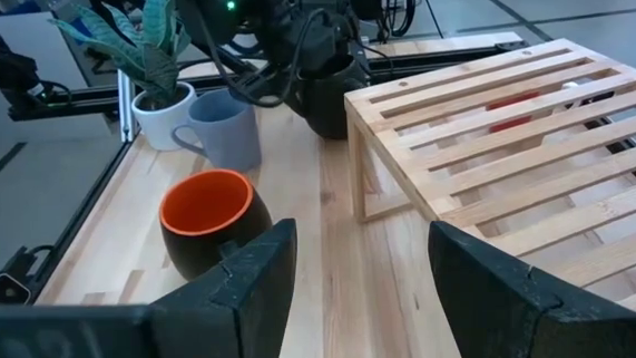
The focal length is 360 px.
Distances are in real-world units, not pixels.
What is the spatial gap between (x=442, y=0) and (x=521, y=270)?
4.25 m

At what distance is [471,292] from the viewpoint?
78mm

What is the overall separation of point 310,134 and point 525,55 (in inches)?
13.81

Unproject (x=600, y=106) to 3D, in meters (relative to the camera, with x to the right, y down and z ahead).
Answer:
(0.233, -0.060, 0.284)

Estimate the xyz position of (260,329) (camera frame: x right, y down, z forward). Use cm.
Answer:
(-1.1, 2.9, 7.0)

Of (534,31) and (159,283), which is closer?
(159,283)

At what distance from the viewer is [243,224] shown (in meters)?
0.34

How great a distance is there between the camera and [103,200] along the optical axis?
1.830ft

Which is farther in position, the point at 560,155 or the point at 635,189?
the point at 560,155

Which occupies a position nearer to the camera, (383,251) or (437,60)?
(383,251)

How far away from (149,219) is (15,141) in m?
2.45

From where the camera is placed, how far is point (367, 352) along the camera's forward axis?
33.5 centimetres

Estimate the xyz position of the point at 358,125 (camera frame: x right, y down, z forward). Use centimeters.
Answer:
(3.8, -5.0, 33.6)

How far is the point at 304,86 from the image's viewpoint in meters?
0.51

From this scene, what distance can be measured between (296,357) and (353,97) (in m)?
0.25

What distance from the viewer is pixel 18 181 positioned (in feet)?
6.39

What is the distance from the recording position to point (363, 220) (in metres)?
0.45

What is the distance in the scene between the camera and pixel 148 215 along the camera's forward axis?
51.7 cm

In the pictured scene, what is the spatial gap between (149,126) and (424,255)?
47.8 cm

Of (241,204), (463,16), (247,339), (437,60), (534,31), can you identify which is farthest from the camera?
(463,16)

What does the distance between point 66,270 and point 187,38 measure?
371 mm

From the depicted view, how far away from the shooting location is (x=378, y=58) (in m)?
0.78

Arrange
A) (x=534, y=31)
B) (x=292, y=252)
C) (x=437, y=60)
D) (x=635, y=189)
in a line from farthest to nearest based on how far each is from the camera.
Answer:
(x=534, y=31), (x=437, y=60), (x=635, y=189), (x=292, y=252)
